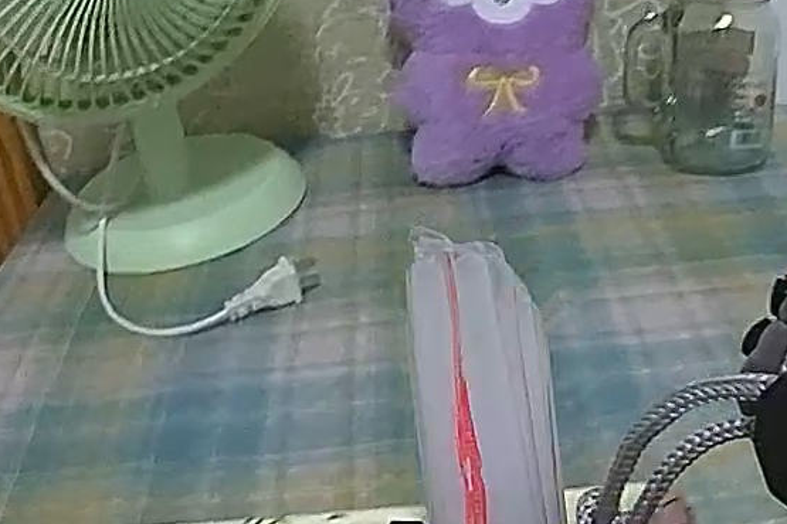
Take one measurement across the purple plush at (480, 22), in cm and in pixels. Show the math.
Actual size ≈ 12.5 cm
Opposite edges: (399, 27), (589, 16)
Size in pixels = sqrt((589 - 399)^2 + (27 - 16)^2) = 190 px
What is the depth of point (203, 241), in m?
0.520
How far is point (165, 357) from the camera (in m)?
0.439
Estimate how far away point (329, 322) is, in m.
0.457
